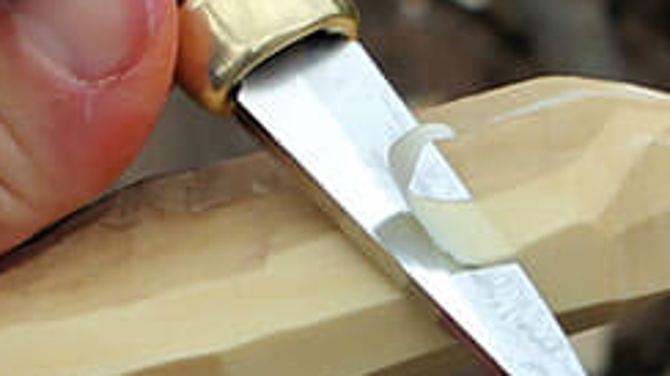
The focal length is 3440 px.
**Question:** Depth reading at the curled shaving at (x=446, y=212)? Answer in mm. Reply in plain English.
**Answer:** Measured from the camera, the curled shaving at (x=446, y=212) is 394 millimeters away.

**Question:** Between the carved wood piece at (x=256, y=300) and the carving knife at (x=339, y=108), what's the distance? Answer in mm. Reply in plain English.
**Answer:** Measured in 3D, the distance from the carved wood piece at (x=256, y=300) to the carving knife at (x=339, y=108) is 25 millimeters.

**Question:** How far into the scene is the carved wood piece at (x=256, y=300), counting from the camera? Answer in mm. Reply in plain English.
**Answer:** The carved wood piece at (x=256, y=300) sits 405 millimeters from the camera.

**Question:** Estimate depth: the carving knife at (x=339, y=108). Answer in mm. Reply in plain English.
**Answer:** The depth at the carving knife at (x=339, y=108) is 403 millimeters.

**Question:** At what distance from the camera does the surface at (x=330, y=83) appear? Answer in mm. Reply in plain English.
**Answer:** Seen from the camera, the surface at (x=330, y=83) lies at a depth of 404 millimeters.

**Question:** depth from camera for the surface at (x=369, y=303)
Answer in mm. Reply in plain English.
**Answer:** From the viewpoint of this photo, the surface at (x=369, y=303) is 400 millimeters away.

